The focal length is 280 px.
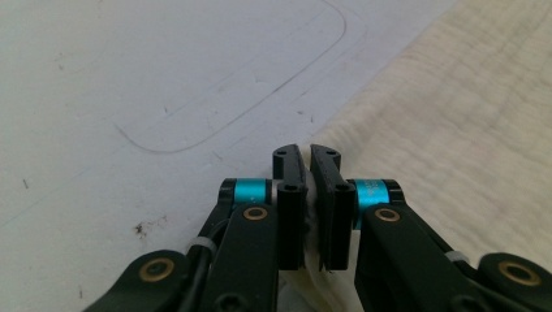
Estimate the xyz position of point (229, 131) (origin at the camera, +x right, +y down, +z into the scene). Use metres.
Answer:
(-0.021, -0.011, 0.131)

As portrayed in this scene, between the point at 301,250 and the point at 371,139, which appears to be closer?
the point at 301,250

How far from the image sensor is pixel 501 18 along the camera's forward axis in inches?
6.59

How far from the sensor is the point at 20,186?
0.390 feet

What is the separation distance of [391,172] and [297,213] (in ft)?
0.175

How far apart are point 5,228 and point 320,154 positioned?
0.125 meters

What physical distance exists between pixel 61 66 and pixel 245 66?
0.336 ft

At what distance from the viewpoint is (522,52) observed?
0.501 feet

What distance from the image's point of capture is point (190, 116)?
136 millimetres

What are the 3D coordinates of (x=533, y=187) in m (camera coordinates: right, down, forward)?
(0.104, 0.013, 0.114)

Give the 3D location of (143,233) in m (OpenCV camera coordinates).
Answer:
(-0.051, 0.030, 0.108)

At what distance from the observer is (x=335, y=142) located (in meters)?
0.109

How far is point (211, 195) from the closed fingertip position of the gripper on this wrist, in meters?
0.037

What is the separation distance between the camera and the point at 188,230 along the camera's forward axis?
0.108 metres

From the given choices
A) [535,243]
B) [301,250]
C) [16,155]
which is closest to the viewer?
[301,250]

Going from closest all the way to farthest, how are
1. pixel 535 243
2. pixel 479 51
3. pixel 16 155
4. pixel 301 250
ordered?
pixel 301 250 < pixel 535 243 < pixel 16 155 < pixel 479 51

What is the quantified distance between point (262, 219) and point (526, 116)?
0.460 feet

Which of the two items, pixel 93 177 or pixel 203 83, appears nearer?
pixel 93 177

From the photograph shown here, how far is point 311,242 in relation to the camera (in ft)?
0.288

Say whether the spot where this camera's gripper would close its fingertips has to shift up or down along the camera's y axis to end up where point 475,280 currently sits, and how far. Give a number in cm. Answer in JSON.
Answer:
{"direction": "down", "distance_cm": 1.8}

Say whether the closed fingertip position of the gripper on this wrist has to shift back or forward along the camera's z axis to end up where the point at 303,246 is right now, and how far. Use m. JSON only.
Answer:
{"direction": "back", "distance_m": 0.030}

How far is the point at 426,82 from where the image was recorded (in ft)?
0.470

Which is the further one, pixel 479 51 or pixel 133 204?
pixel 479 51

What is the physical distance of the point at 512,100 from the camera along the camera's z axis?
0.136m

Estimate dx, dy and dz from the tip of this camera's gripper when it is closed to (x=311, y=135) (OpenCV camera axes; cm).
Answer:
(0.6, -1.6, 1.2)

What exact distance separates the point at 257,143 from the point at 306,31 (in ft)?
0.269

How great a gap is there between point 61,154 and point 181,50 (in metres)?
0.080
